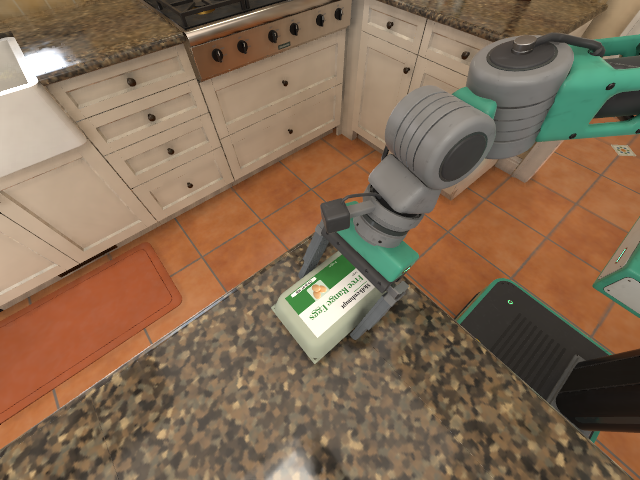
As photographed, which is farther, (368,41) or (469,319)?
(368,41)

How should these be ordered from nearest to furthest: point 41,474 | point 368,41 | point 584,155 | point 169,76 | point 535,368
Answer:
point 41,474
point 535,368
point 169,76
point 368,41
point 584,155

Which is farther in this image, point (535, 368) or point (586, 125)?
point (535, 368)

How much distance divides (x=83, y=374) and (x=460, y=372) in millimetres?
1570

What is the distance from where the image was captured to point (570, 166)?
194.3 centimetres

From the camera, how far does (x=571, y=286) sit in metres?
1.441

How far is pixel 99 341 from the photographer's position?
4.252ft

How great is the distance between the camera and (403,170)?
0.886 feet

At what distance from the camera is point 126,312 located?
1372mm

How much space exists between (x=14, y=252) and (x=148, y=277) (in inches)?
20.41

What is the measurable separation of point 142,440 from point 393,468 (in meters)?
0.323

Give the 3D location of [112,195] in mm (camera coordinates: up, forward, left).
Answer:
(214, 1310, 996)

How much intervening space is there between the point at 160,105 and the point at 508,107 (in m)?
1.379

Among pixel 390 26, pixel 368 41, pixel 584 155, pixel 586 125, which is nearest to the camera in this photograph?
pixel 586 125

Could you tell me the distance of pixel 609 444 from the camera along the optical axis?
42.29 inches

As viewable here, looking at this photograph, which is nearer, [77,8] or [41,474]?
[41,474]

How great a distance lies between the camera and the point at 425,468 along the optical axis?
0.338 metres

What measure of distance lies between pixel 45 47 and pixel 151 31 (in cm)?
36.8

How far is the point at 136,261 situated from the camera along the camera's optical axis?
1.534m

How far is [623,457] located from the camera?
3.451 ft

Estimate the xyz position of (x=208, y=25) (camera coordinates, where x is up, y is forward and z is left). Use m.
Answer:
(0.862, 1.096, 0.448)

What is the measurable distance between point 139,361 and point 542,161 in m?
2.210

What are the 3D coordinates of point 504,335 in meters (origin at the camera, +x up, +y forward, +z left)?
(-0.371, 1.059, -0.716)
